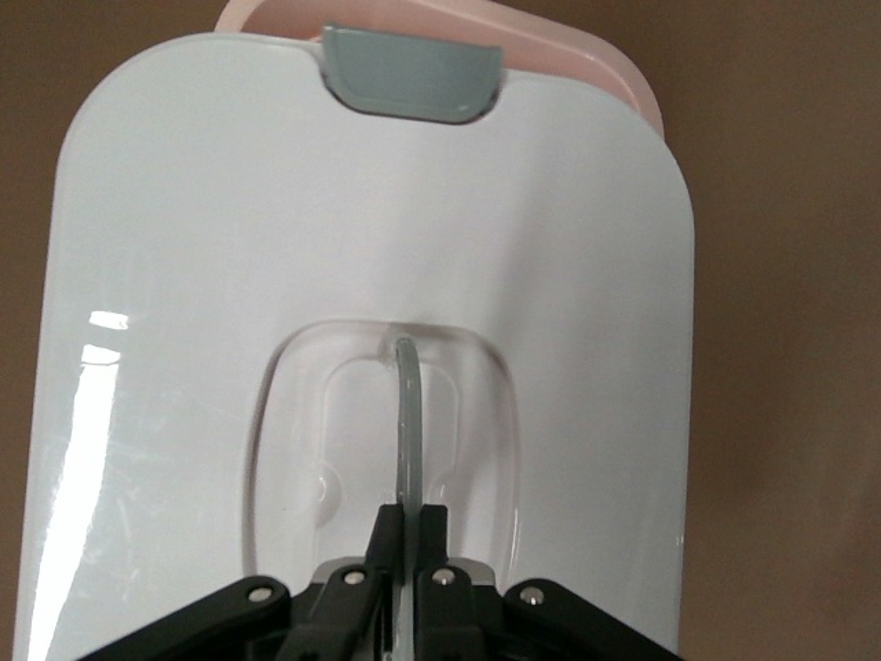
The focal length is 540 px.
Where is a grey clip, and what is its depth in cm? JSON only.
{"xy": [387, 75], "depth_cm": 18.9}
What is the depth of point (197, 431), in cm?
18.3
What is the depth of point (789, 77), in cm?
37.1
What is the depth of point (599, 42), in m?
0.264
